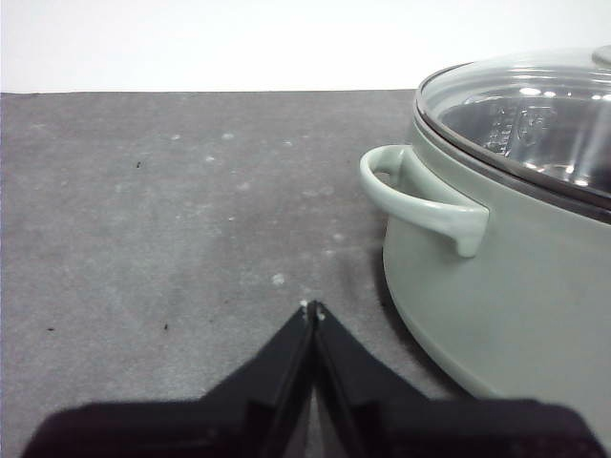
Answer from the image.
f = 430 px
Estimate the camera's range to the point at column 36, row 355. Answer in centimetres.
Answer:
26.6 cm
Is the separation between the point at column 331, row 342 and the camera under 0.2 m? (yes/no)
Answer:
Yes
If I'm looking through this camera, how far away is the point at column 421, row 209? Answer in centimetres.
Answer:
18.2 cm
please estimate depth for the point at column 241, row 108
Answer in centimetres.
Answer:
65.8 cm
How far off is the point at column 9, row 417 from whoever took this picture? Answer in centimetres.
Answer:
23.1 cm
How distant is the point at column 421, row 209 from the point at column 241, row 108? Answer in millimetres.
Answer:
530 mm
